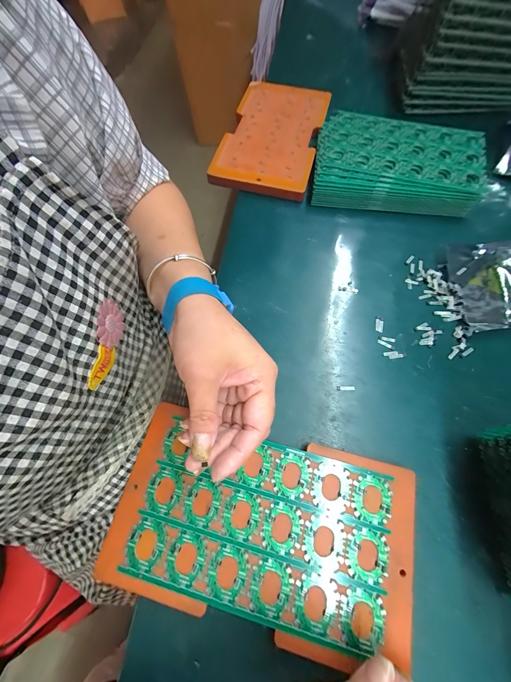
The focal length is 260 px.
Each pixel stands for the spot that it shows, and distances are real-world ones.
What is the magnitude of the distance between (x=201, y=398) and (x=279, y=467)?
0.106 metres

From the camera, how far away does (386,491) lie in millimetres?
220

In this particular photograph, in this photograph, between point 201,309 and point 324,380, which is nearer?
point 201,309

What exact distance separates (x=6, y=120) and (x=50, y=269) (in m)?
0.079

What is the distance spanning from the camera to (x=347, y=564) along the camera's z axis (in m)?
0.203

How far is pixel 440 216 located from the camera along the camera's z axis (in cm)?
35.6

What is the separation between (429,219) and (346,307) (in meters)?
0.187

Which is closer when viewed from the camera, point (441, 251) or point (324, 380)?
point (324, 380)

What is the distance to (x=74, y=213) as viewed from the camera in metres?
0.177

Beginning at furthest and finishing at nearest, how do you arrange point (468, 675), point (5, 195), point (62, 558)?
1. point (62, 558)
2. point (468, 675)
3. point (5, 195)

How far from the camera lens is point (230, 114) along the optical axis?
3.814ft

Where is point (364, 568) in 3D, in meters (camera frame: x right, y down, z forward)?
(0.083, 0.174, 0.201)

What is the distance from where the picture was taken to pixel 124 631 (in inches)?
29.87

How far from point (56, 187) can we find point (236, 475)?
0.806ft

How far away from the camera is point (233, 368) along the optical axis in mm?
184

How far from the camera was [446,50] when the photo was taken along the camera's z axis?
0.388 m

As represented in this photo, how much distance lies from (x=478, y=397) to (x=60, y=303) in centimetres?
37.2

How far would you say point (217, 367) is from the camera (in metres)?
0.175

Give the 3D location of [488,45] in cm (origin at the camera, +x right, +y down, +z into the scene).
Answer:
(34.1, -43.1, 38.6)

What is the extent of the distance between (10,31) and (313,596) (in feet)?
1.267

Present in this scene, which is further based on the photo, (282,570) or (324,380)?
(324,380)

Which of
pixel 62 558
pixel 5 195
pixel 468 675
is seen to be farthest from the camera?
pixel 62 558

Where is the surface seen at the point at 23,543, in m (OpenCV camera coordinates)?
(-0.251, 0.218, 0.285)
